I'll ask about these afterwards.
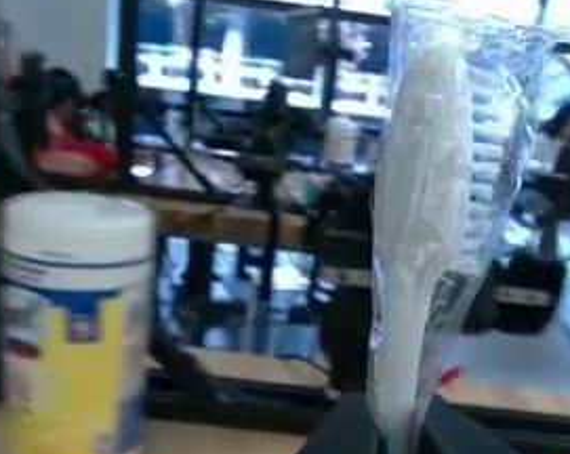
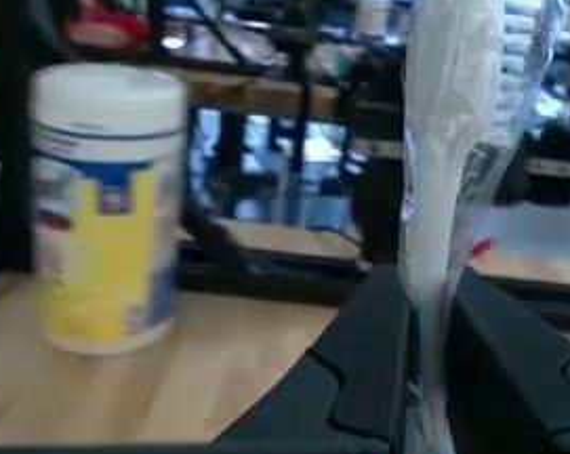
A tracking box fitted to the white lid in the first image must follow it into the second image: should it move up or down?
up
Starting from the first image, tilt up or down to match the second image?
down
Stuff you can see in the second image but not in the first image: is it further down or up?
down
